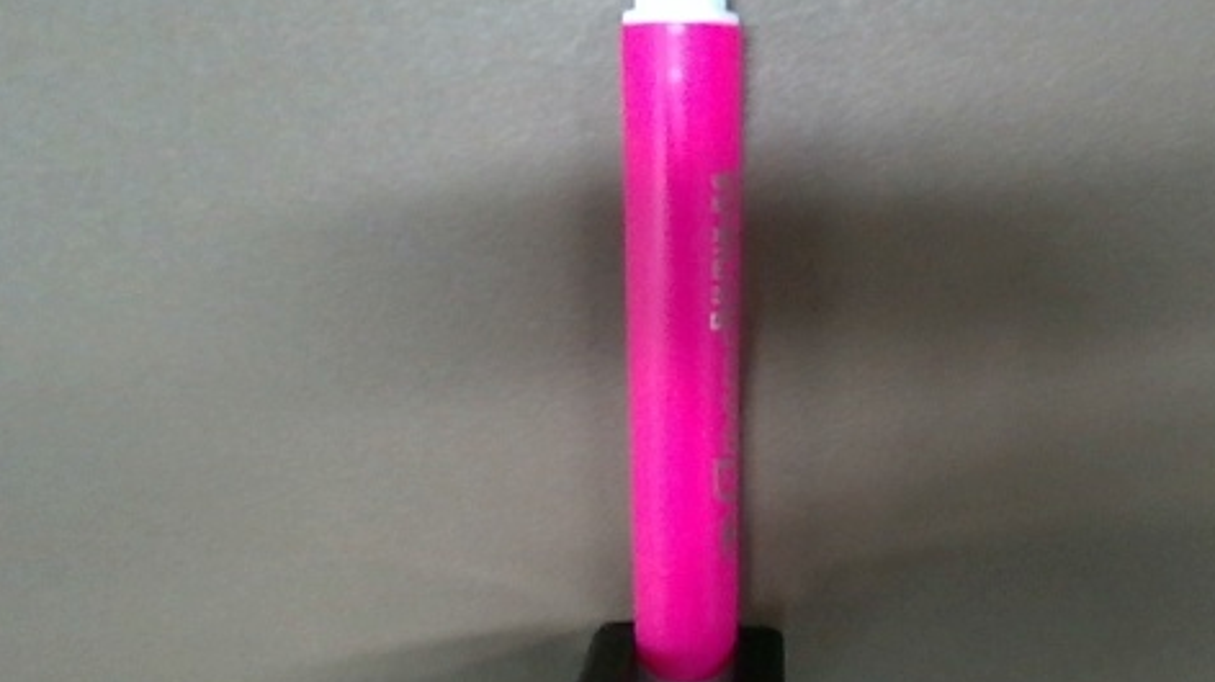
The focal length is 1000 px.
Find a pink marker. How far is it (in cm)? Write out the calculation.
Location: (683, 39)
Opposite edges: (626, 328), (737, 328)
Size in pixels = 737 - 626 = 111 px
Actual size ≈ 1.4 cm
Distance from the camera = focal length × actual size / size in pixels = 1000 × 1.4 / 111 = 12.6 cm
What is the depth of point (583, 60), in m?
0.129
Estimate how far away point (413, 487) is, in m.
0.144
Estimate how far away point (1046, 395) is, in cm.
13.9
